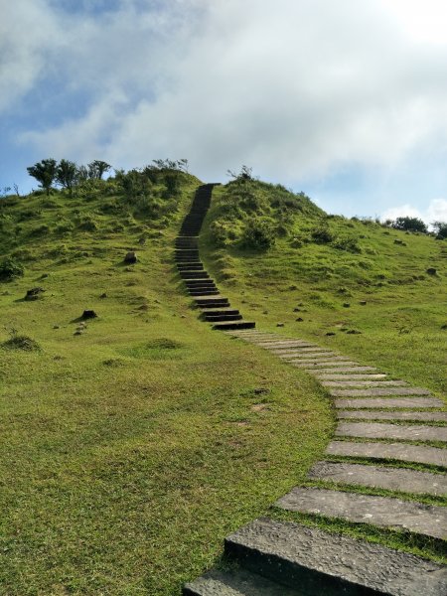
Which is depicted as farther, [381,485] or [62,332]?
[62,332]

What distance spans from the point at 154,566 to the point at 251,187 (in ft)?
112

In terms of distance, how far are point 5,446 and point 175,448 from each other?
5.58 ft

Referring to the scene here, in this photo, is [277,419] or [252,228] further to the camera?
[252,228]

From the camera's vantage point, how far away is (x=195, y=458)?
13.3 ft

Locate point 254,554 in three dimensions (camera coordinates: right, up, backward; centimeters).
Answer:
(18, -146, -264)

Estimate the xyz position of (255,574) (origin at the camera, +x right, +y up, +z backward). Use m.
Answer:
(0.18, -1.55, -2.60)

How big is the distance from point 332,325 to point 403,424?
7898mm

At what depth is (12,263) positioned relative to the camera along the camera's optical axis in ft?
61.1

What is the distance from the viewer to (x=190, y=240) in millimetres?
23516

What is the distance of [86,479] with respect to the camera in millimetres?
3811

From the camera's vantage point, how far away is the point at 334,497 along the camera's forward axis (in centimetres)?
322

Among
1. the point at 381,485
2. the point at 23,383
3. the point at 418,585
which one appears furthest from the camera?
the point at 23,383

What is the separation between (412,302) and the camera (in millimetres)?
15539

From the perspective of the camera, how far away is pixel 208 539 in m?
2.90

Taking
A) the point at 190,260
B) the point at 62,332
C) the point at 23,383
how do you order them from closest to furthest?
1. the point at 23,383
2. the point at 62,332
3. the point at 190,260

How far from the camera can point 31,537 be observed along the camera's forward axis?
3.05 meters

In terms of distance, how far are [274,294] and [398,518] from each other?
14240 millimetres

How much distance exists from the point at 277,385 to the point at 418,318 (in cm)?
757

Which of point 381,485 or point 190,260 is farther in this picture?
point 190,260

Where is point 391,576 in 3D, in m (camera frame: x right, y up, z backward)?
(0.86, -1.42, -2.38)

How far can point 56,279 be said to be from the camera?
17250mm

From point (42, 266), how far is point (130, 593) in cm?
1896
